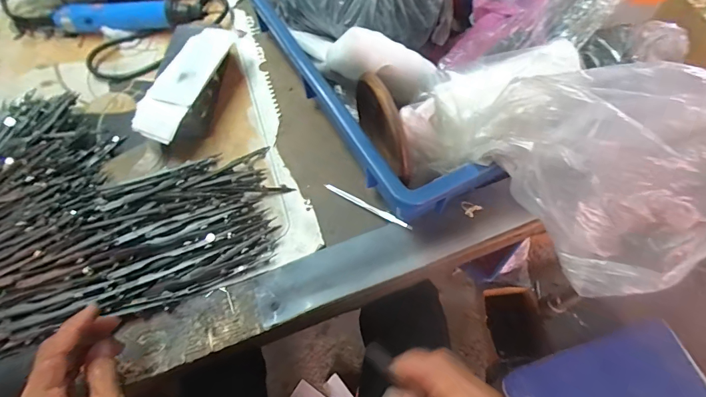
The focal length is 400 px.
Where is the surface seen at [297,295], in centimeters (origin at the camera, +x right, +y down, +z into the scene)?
(-5.2, 9.0, 37.0)

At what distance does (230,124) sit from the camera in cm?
48.5

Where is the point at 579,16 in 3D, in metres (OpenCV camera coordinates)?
(0.229, -0.184, 0.402)

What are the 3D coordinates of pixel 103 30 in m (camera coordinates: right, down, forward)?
(-0.329, -0.222, 0.524)

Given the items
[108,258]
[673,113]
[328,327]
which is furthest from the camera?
[328,327]

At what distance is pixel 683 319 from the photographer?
97.1 cm

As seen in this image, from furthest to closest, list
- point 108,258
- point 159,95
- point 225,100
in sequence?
point 225,100
point 159,95
point 108,258

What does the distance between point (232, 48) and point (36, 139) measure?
0.25 meters

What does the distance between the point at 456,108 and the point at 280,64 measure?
0.27 metres

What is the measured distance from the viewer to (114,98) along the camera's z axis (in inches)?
19.79

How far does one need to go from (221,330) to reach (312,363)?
0.63m

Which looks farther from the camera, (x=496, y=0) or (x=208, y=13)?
(x=208, y=13)

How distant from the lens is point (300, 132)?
0.48 meters

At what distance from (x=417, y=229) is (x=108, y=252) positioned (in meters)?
0.29

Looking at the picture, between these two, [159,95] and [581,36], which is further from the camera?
[159,95]

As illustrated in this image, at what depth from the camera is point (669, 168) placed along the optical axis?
269 mm

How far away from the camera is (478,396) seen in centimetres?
26.0

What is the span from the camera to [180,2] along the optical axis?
544mm

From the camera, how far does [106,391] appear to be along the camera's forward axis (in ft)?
0.93

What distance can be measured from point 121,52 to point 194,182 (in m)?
0.27

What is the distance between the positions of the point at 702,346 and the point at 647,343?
0.873 feet

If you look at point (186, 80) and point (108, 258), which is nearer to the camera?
point (108, 258)

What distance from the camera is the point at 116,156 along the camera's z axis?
0.46 m
